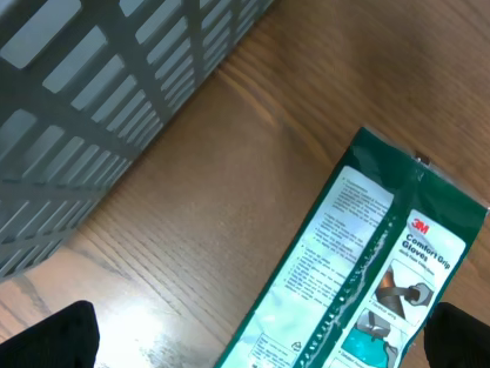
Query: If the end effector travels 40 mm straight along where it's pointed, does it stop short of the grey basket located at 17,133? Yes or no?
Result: yes
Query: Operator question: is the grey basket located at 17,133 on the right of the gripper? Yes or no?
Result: no
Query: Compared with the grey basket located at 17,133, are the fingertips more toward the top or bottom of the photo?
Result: bottom
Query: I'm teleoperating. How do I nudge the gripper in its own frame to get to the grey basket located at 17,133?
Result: left 80 mm, up 33 mm and forward 50 mm
